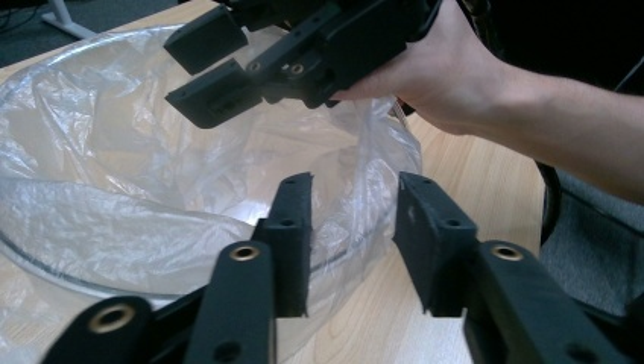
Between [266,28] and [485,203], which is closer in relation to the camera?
[266,28]

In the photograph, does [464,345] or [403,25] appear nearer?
[403,25]

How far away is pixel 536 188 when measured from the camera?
14.94 inches

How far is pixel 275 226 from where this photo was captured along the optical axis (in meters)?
0.077

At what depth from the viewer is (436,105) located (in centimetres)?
18.4

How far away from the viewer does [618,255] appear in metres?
1.140

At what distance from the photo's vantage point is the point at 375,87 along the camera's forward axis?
160mm

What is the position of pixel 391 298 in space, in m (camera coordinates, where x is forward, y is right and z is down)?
(0.264, 0.055, 0.093)

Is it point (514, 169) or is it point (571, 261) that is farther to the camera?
point (571, 261)

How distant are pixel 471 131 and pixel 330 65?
0.123m

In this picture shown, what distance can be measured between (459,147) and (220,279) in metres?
0.399

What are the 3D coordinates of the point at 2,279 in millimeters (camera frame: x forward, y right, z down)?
(228, -223, 68)

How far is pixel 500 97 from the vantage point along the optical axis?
193 mm

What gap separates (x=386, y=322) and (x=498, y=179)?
0.754ft

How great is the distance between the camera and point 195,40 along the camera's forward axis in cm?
17.8

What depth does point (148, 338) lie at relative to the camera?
0.056m
